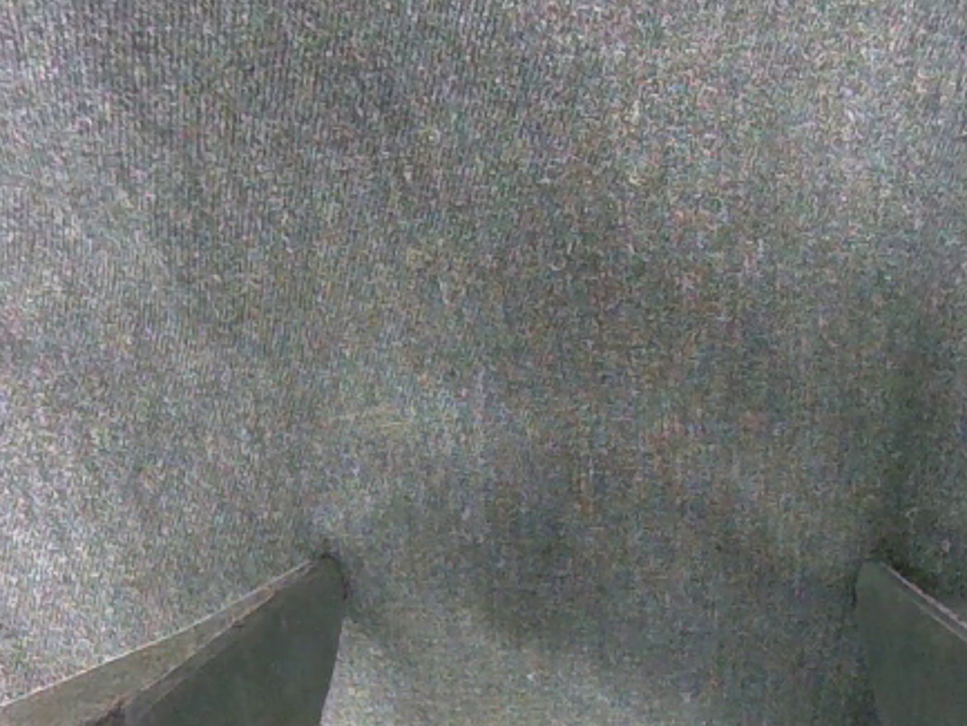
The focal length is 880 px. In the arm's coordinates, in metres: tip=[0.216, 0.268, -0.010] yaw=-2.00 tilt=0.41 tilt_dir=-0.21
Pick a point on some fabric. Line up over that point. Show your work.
Fabric: pixel (615, 273)
Going straight down, the gripper lands at: (597, 586)
Offset right in the image ~ 0.003 m
Offset up in the image ~ 0.053 m
Image right, in the arm's axes = (cos(yaw), sin(yaw)) = (cos(-2.00), sin(-2.00)) = (-0.416, -0.909)
Image up, in the arm's axes = (-sin(yaw), cos(yaw)) = (0.909, -0.416)
Move = offset right * image right + offset up * image up = 0.003 * (-0.416, -0.909) + 0.053 * (0.909, -0.416) = (0.047, -0.025) m
New position = tip + move = (0.216, 0.268) + (0.047, -0.025) = (0.263, 0.243) m
Length of the move = sqrt(0.047**2 + (-0.025)**2) = 0.053 m
Lined up already (within 0.02 m)? 0.053 >= 0.02, so no
